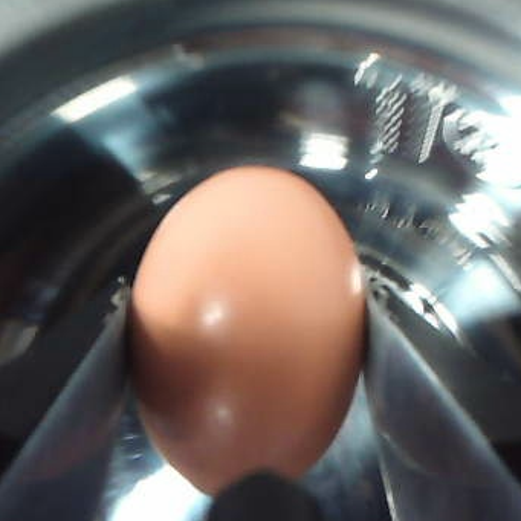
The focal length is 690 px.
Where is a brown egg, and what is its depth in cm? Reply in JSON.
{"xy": [248, 303], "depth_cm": 10.6}
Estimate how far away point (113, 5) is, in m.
0.17
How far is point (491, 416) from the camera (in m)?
0.09
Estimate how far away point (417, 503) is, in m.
0.10
